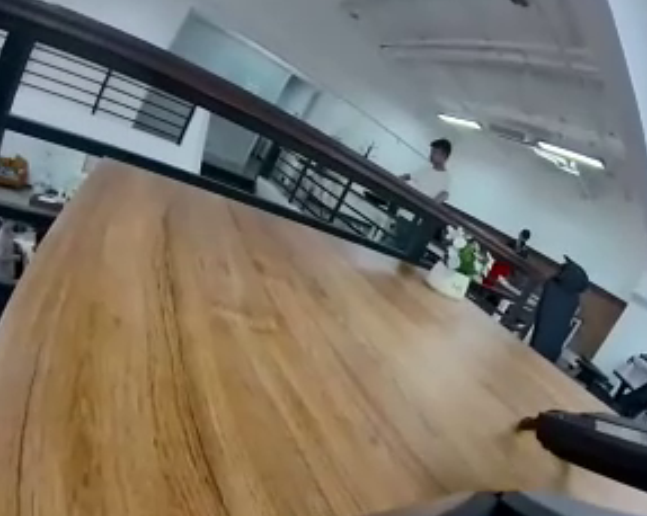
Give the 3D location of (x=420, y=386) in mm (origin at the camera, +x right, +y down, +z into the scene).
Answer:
(108, 154, 382)

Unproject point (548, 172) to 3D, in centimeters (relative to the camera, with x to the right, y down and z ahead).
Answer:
(354.1, -159.8, 482.0)

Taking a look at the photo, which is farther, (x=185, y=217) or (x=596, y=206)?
(x=596, y=206)

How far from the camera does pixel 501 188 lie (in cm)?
538.4

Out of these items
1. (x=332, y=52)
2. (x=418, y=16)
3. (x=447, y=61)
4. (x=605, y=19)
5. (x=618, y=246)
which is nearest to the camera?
(x=605, y=19)

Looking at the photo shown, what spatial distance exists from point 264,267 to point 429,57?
617.0 cm

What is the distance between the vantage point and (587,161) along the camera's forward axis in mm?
3722

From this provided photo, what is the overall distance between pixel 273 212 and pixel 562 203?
5.31m

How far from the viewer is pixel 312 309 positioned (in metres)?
0.47

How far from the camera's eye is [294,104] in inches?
262.57

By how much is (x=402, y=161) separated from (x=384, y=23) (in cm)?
238.6

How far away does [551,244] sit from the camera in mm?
4564

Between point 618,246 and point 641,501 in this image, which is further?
point 618,246

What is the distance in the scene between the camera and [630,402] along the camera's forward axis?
1330 millimetres

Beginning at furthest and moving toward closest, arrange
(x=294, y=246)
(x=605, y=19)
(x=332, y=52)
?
1. (x=332, y=52)
2. (x=605, y=19)
3. (x=294, y=246)

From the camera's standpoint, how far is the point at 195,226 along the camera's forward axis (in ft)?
1.89

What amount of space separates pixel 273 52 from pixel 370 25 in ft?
5.58

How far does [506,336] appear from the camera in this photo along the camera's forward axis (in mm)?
809

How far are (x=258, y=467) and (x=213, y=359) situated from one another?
0.367 feet

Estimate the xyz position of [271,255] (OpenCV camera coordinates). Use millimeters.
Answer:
(-86, -4, 609)

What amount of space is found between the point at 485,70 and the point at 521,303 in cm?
431.7

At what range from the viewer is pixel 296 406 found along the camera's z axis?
0.28 m

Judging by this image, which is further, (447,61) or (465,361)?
(447,61)
